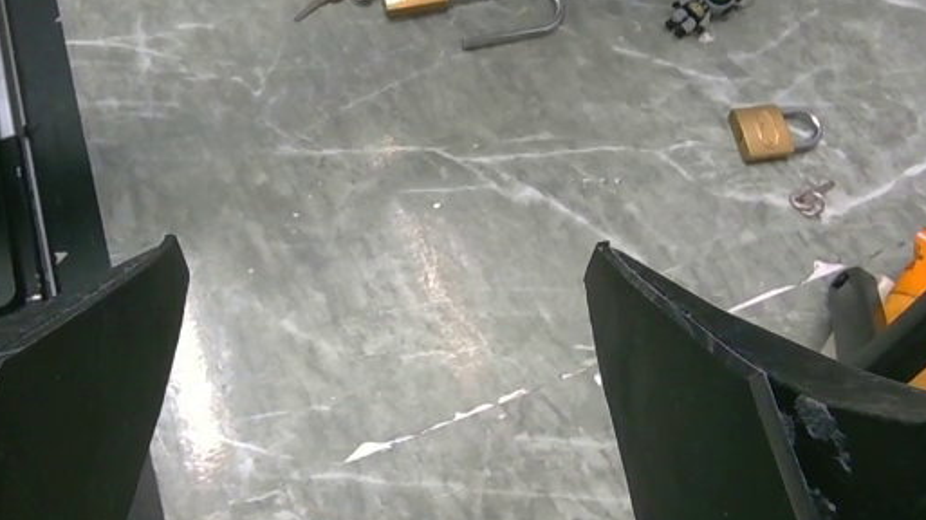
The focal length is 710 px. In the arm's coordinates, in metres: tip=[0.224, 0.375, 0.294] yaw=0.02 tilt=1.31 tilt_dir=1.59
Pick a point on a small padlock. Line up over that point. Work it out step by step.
Small padlock: at (762, 134)
Going straight down, the gripper lands at: (403, 418)
Error right in the picture: about 0.235 m
Error up in the picture: about 0.175 m
Picture right, in the arm's axes = (cos(yaw), sin(yaw)) = (cos(0.02), sin(0.02)) = (1.000, 0.020)
Picture up, in the arm's axes = (-sin(yaw), cos(yaw)) = (-0.020, 1.000)
Move = error right * picture right + error up * picture up = 0.235 * (1.000, 0.020) + 0.175 * (-0.020, 1.000) = (0.231, 0.180) m
New position = tip + move = (0.224, 0.375) + (0.231, 0.180) = (0.455, 0.555) m
Distance to move = sqrt(0.231^2 + 0.180^2) = 0.293 m
Already lined up (within 0.02 m)? 0.293 >= 0.02, so no
